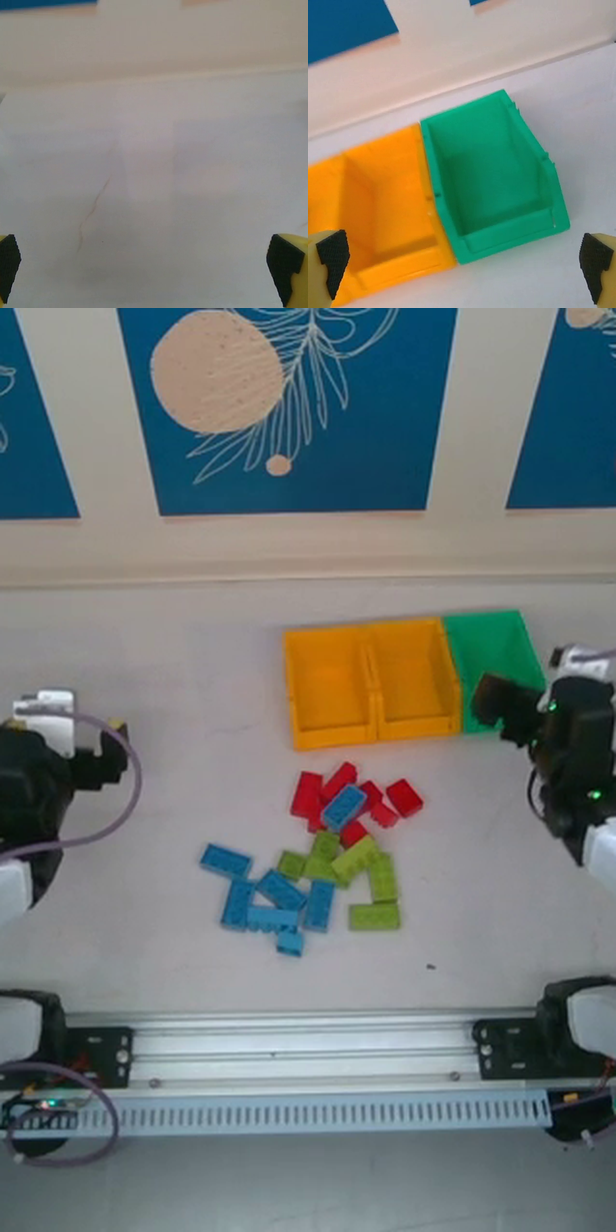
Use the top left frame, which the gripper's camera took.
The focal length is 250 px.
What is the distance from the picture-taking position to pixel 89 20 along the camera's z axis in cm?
39.7

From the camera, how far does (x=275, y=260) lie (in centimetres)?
9.2

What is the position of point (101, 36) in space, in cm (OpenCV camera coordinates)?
(-8.8, -19.7, 41.7)

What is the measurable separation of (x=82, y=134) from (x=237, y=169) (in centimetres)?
21.7

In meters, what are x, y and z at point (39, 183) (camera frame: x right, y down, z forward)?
(-0.142, 0.037, 0.302)

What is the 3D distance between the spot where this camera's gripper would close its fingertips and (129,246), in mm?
163

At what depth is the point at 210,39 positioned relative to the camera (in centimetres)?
44.2

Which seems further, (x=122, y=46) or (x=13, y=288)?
(x=122, y=46)

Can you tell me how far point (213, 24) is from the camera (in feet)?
1.389

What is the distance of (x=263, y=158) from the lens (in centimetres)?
32.2

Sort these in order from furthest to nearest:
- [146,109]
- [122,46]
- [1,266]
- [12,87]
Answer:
1. [12,87]
2. [122,46]
3. [146,109]
4. [1,266]

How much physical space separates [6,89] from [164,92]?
0.303 m

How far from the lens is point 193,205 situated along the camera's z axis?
27.6cm

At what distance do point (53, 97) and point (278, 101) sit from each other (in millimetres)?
375

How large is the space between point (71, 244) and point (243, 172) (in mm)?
209

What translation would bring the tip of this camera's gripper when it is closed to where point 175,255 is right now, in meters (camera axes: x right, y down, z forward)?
(0.024, 0.060, 0.145)

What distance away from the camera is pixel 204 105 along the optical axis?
1.323 ft

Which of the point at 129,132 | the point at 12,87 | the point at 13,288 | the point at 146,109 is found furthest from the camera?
the point at 12,87

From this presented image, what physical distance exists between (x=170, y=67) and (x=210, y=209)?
0.968ft

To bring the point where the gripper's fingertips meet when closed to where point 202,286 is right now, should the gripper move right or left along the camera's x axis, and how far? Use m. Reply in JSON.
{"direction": "right", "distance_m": 0.046}

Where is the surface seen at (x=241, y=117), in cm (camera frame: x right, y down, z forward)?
(12.9, -5.4, 38.0)

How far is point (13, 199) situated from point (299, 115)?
0.403 meters

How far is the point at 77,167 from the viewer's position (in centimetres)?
31.9

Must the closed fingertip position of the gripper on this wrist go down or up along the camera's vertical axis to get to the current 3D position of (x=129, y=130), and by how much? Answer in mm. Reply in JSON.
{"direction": "up", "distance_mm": 69}

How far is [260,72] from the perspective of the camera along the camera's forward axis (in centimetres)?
46.8

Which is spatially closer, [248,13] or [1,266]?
[1,266]

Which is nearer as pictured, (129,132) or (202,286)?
(202,286)
